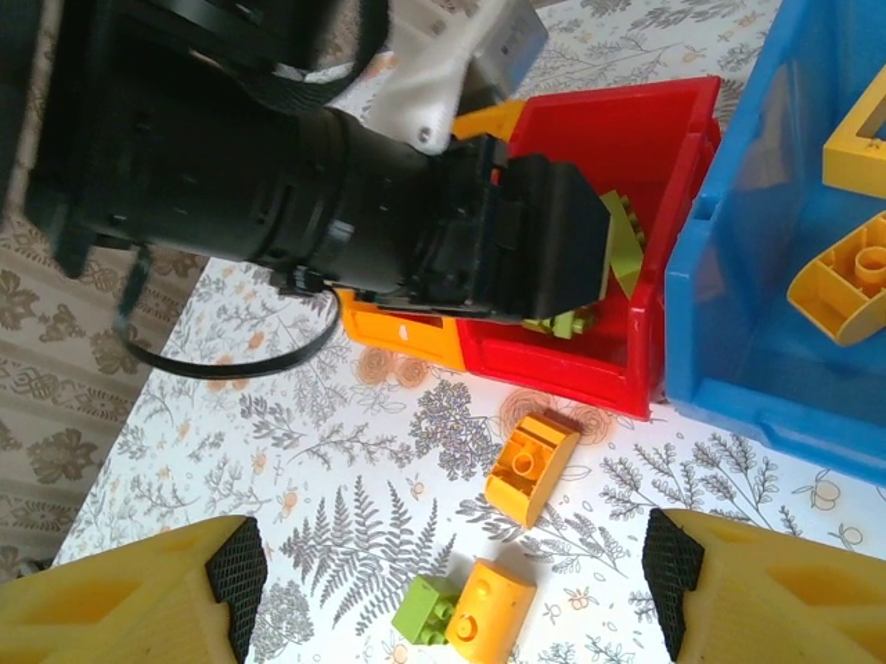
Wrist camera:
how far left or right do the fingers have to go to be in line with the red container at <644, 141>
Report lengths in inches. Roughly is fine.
The off-center distance of the red container from the gripper centerline is 5 in to the right.

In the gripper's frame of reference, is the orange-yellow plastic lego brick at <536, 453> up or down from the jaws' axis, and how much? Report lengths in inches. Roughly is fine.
The up/down offset of the orange-yellow plastic lego brick at <536, 453> from the tool axis, in the end effector's frame, is 5 in down.

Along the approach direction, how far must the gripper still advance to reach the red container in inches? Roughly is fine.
The fingertips would come level with the red container after a forward move of 11 in.

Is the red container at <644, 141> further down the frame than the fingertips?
No.

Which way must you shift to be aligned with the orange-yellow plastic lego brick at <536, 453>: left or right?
Relative to the end effector, the orange-yellow plastic lego brick at <536, 453> falls on the right.

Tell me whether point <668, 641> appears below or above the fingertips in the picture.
In the picture, point <668, 641> is below the fingertips.

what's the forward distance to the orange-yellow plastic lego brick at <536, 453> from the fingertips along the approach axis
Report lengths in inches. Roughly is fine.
The forward offset of the orange-yellow plastic lego brick at <536, 453> from the gripper's fingertips along the approach axis is 7 in.

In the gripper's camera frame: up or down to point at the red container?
Pointing the TCP at the red container means moving it in the image up.

